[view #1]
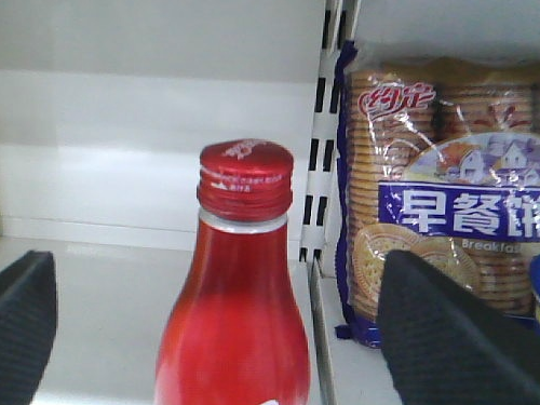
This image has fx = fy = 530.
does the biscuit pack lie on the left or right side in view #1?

right

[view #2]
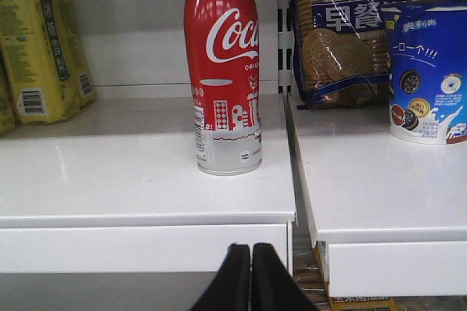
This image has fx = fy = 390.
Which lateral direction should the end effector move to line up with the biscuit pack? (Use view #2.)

right

